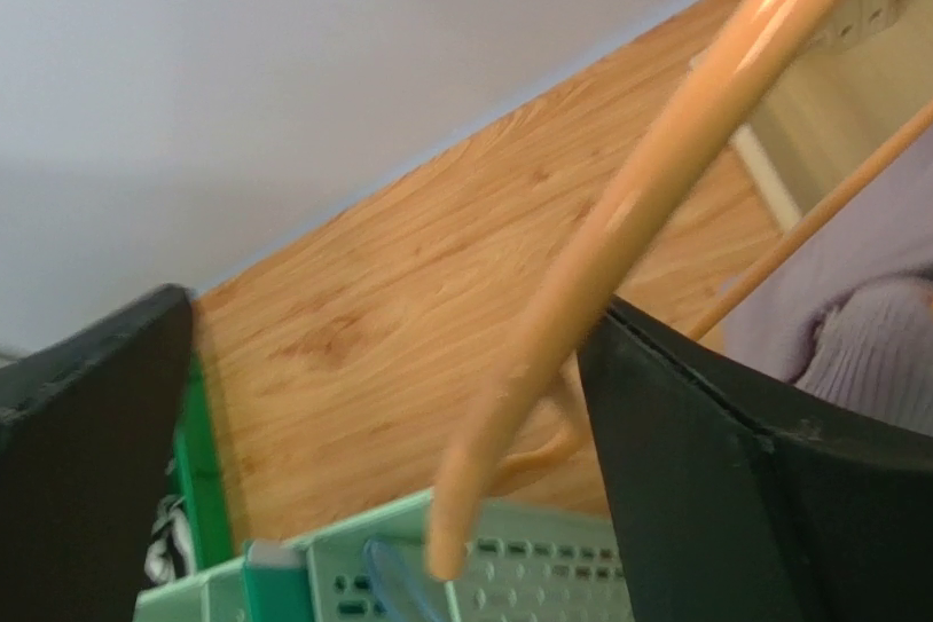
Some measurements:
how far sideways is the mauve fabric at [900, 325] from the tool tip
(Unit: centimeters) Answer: From here, 10.3 centimeters to the right.
